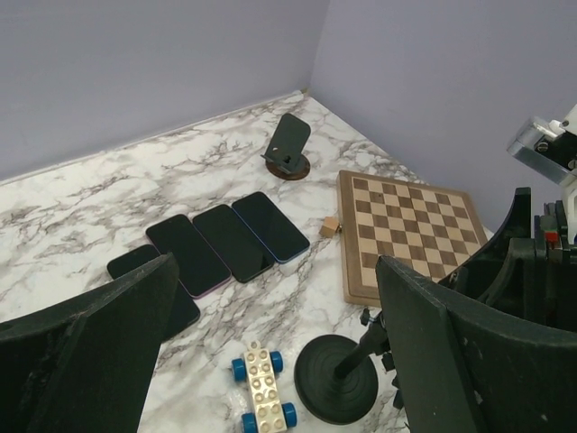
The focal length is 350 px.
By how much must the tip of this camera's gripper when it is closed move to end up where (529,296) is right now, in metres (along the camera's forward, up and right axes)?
(0.047, -0.024, 0.140)

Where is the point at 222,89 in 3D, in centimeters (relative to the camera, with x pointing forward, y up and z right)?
(77.1, 28.7, -15.1)

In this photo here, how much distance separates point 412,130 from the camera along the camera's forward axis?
0.806 meters

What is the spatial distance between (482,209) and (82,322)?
82.7 centimetres

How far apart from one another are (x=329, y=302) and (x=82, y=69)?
529 mm

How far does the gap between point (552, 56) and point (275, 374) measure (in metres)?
0.661

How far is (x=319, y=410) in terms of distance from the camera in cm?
42.3

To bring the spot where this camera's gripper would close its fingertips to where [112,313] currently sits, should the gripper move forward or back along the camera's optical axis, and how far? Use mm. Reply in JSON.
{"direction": "back", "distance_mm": 52}

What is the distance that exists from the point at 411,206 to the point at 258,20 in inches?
19.13

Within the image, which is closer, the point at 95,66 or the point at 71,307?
the point at 71,307

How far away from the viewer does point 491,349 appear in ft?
0.214

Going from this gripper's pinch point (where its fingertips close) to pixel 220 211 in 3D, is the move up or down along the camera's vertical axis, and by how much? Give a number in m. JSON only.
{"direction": "up", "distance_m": 0.035}

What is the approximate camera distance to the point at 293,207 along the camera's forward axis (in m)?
0.659

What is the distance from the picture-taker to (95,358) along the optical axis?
8.9 cm

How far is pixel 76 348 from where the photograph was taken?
0.081 m

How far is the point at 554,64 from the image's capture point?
576 mm

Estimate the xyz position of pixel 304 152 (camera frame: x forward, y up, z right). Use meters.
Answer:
(0.773, 0.148, 0.029)

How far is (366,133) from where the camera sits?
0.901 meters

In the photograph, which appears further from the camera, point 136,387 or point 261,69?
point 261,69

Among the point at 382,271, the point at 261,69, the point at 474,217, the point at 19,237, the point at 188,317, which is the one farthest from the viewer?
the point at 261,69

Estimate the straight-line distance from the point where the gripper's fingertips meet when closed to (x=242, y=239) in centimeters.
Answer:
43.4

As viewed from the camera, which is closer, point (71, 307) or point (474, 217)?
point (71, 307)

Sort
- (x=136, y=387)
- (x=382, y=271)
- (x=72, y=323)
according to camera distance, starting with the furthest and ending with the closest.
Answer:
(x=382, y=271)
(x=136, y=387)
(x=72, y=323)

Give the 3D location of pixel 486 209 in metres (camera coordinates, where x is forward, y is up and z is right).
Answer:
(0.757, 0.024, 0.422)

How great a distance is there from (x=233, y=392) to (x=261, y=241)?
234 mm

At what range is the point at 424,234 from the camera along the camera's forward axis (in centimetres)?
64.4

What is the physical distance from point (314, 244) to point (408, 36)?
48.5cm
